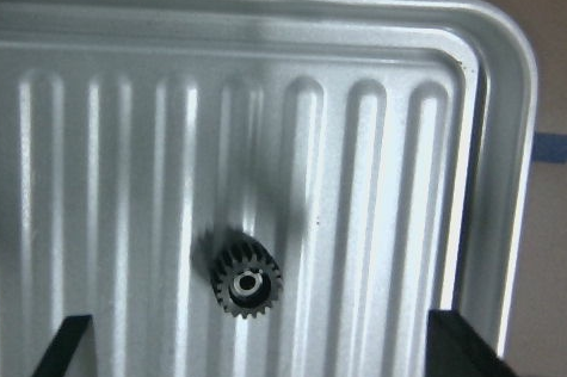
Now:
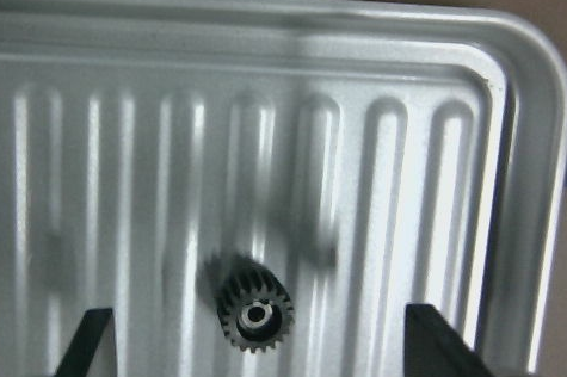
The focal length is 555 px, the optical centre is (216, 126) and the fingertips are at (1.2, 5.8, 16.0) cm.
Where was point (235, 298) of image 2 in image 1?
[227, 268]
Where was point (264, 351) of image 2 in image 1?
[255, 317]
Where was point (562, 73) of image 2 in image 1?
[529, 55]
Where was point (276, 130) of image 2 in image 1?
[264, 111]
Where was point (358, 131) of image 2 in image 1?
[341, 112]
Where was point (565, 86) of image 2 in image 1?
[531, 68]
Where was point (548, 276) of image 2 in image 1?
[517, 245]
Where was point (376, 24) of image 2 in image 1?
[357, 11]
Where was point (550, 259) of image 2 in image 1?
[520, 229]
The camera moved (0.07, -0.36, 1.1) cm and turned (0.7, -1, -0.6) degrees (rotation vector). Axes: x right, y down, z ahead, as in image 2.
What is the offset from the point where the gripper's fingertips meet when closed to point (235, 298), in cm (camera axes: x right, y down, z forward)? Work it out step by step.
Same point in image 1: (227, 268)
Lens distortion: small
Corrected for the turn = (227, 268) rotated by (-0.7, 1, 0.6) degrees = (235, 275)
Disparity in y = 275 - 298 = -23 px
Pixels from centre = 275 - 126 = 149 px
Depth = (focal length * move down - pixels from centre * move ahead) / disparity = (555 * (-0.36) - 149 * 1.1) / (-23) = (-199.8 - 163.9) / (-23) = -363.7 / (-23) = 15.8 cm
Right of the camera = (x - centre x) * depth / focal length = (235 - 216) * 15.8 / 555 = 0.5 cm
Down from the camera = (y - centre y) * depth / focal length = (298 - 126) * 15.8 / 555 = 4.9 cm
Offset = (right, down, depth) - fingertips = (0.5, 4.9, 15.8) - (1.2, 5.8, 16.0) = (-0.7, -0.9, -0.2) cm
Between the fingers? yes
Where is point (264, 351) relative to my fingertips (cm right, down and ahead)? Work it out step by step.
Same point in image 1: (255, 317)
Lens distortion: small
Corrected for the turn = (255, 317) rotated by (-0.7, 1, 0.6) degrees = (263, 325)
Disparity in y = 325 - 351 = -26 px
Pixels from centre = 325 - 126 = 199 px
Depth = (focal length * move down - pixels from centre * move ahead) / disparity = (555 * (-0.36) - 199 * 1.1) / (-26) = (-199.8 - 218.9) / (-26) = -418.7 / (-26) = 16.1 cm
Right of the camera = (x - centre x) * depth / focal length = (264 - 216) * 16.1 / 555 = 1.4 cm
Down from the camera = (y - centre y) * depth / focal length = (351 - 126) * 16.1 / 555 = 6.5 cm
Offset = (right, down, depth) - fingertips = (1.4, 6.5, 16.1) - (1.2, 5.8, 16.0) = (0.2, 0.7, 0.1) cm
Between the fingers? yes
